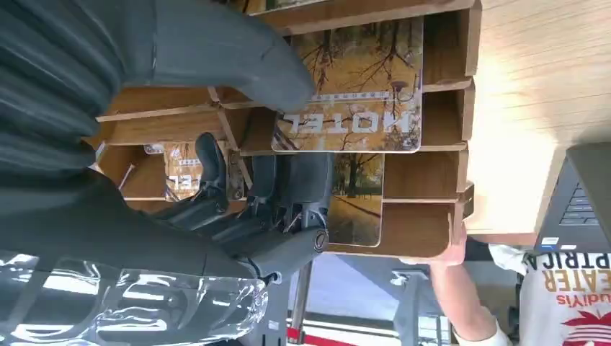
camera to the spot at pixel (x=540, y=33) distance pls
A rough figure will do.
18cm
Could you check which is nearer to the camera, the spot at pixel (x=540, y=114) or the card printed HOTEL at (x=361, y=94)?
the card printed HOTEL at (x=361, y=94)
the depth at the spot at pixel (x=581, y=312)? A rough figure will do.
59cm
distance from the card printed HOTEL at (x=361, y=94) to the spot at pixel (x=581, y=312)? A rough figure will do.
75cm
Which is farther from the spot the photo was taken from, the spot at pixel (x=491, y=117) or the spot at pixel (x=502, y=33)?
the spot at pixel (x=491, y=117)
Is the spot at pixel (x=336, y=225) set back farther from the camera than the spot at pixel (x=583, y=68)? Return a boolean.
false
